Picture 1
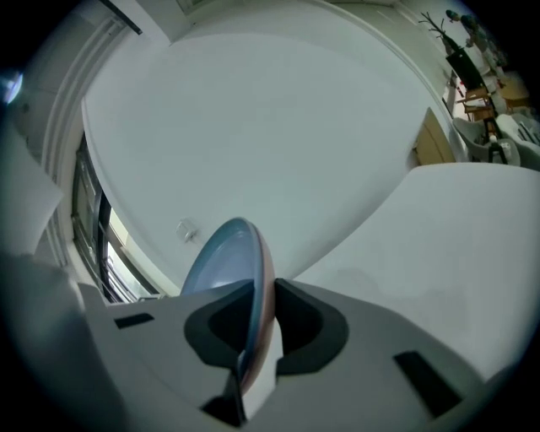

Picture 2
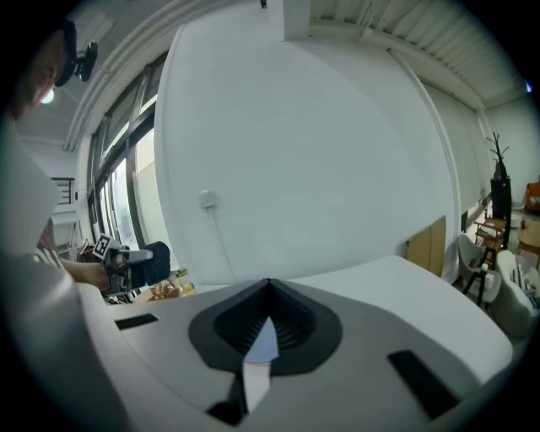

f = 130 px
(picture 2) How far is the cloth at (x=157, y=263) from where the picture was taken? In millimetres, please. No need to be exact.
It's about 243 mm away.
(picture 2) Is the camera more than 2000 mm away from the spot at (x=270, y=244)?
Nope
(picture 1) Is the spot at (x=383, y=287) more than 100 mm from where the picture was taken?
Yep
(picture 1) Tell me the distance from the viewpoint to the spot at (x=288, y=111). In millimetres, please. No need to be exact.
About 424 mm from the camera.
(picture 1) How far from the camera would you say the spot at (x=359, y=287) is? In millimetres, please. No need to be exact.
I'd say 254 mm.
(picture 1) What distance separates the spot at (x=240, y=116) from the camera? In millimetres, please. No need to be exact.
Looks like 431 mm.
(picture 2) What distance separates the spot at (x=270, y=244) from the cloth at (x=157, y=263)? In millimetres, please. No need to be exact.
The distance is about 500 mm.
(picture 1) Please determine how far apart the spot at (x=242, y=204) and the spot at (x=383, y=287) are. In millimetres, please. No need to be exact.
519 mm
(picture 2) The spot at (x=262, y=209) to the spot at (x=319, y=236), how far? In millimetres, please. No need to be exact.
322 mm or so.
